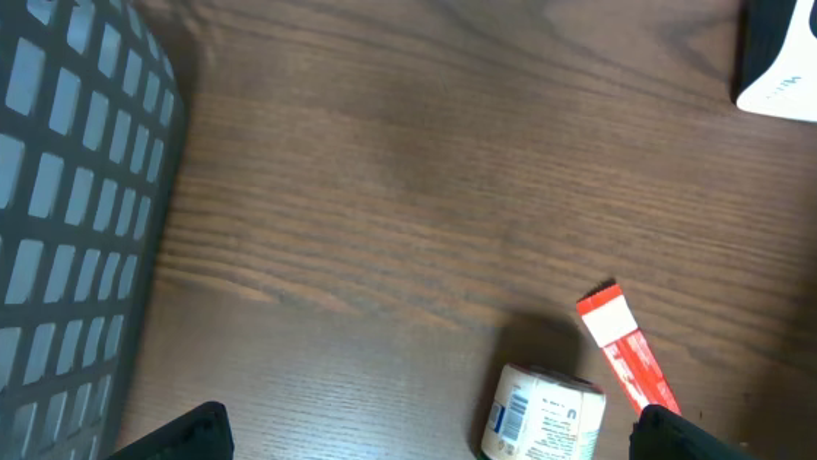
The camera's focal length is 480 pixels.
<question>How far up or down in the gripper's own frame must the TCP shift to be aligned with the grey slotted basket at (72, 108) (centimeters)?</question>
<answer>4.3 up</answer>
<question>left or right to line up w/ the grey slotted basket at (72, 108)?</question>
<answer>left</answer>
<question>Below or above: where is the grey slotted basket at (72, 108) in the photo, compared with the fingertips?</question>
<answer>above</answer>
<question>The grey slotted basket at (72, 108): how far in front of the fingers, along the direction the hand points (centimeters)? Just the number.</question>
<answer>14.0</answer>
